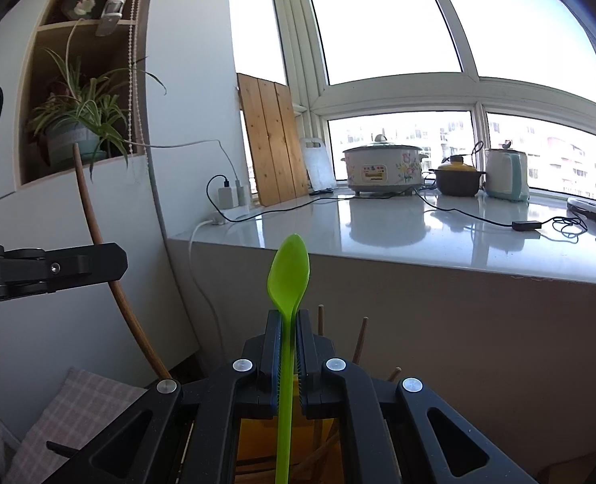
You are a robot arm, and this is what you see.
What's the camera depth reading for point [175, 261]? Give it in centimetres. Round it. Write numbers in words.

Fifty centimetres

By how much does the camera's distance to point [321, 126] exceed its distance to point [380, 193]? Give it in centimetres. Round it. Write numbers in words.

Twenty-three centimetres

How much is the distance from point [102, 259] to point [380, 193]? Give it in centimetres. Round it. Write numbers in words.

Seventy-seven centimetres

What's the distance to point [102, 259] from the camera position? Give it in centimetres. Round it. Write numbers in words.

Nine centimetres

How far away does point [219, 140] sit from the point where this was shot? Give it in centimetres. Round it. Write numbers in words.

Fifty-nine centimetres

